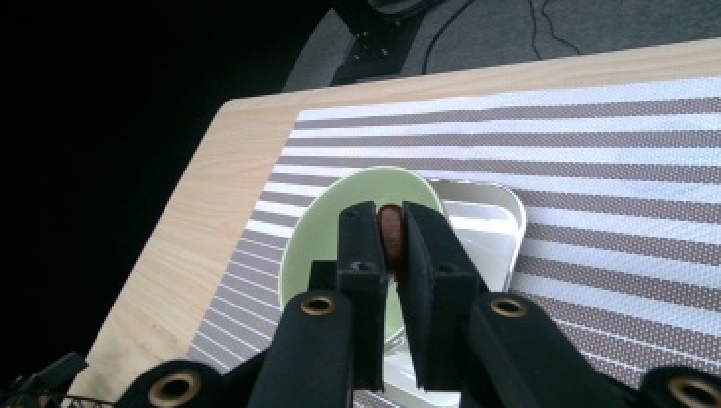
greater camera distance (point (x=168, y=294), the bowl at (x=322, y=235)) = point (x=168, y=294)
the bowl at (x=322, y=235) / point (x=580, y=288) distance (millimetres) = 165
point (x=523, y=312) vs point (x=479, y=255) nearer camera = point (x=523, y=312)
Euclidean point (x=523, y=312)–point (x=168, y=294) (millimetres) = 492
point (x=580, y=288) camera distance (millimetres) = 244
